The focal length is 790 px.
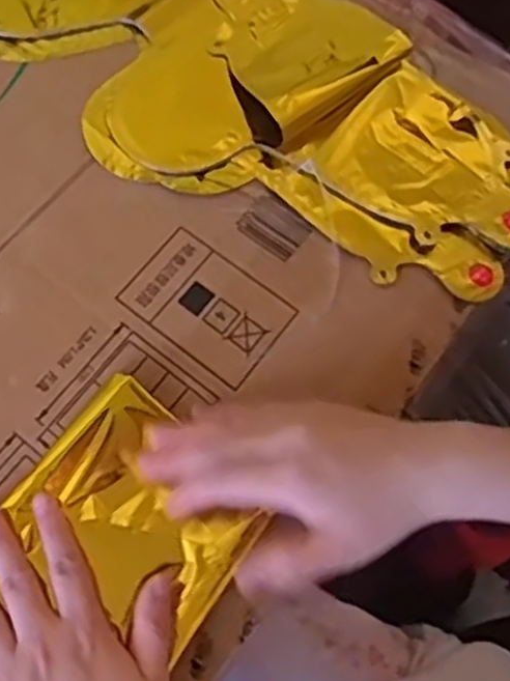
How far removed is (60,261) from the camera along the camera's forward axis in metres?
0.468

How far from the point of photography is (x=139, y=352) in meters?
0.458

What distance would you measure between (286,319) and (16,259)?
0.169 m

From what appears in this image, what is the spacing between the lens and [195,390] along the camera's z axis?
0.455m

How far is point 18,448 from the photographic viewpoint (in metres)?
0.425

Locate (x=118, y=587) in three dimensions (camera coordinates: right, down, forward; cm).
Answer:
(-7.3, 12.8, 41.5)

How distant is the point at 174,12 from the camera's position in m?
0.566

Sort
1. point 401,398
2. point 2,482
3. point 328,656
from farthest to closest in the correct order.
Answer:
point 328,656 > point 401,398 > point 2,482

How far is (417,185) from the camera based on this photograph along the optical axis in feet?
1.734

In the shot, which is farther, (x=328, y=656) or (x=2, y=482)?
(x=328, y=656)

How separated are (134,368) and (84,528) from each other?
0.094 metres

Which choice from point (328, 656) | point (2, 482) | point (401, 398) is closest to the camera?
point (2, 482)

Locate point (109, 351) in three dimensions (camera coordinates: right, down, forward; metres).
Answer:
(-0.086, 0.006, 0.455)

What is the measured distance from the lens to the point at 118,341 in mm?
458

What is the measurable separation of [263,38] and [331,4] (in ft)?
0.183

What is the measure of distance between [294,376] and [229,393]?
0.133 feet

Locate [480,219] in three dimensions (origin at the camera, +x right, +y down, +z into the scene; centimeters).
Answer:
(13.9, -7.9, 52.6)

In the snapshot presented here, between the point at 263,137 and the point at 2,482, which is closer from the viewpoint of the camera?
the point at 2,482

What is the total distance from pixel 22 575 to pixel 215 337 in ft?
0.564

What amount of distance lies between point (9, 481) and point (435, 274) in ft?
0.942

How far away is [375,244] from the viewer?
0.508 m

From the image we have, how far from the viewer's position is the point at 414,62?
0.577 meters
